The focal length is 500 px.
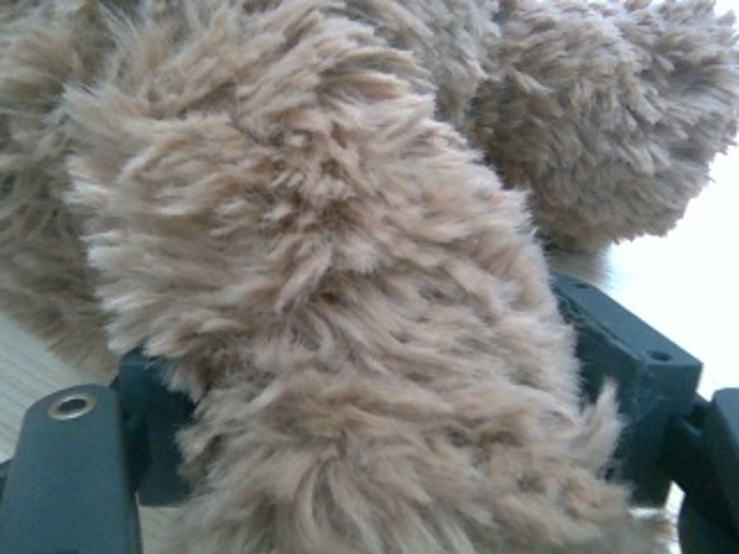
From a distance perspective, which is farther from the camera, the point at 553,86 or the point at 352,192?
the point at 553,86

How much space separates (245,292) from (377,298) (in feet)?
0.06

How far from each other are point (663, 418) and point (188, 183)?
74 mm

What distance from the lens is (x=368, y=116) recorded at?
7.0 cm

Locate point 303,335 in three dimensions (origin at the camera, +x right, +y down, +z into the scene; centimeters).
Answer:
(-0.9, 0.8, 6.6)

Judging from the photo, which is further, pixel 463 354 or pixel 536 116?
pixel 536 116

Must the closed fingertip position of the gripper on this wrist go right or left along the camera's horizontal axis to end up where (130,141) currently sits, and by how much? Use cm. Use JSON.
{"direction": "left", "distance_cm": 3.5}

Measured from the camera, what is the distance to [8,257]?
0.09 m

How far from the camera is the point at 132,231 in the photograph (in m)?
0.07

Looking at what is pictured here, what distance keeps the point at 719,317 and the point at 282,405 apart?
0.15m

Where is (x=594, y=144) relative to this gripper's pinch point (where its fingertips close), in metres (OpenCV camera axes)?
(0.048, -0.036, 0.001)

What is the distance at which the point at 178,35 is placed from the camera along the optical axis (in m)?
0.07

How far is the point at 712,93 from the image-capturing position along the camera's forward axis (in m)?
0.11

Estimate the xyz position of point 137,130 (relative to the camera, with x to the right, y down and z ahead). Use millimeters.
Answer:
(-32, -20, 67)

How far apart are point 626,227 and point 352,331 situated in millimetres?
103

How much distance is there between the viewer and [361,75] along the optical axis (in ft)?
0.23

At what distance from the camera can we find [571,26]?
99 mm

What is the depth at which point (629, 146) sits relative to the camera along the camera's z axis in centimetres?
11.5

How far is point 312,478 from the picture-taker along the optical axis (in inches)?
2.40

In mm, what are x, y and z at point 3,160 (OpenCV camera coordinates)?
(-60, -19, 78)

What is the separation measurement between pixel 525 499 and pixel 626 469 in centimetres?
2.1

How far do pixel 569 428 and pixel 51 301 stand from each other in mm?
91

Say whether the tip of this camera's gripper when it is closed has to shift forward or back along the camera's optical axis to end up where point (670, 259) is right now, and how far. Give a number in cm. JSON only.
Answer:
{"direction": "forward", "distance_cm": 6.4}

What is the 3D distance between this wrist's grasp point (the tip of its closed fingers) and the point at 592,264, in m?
0.10
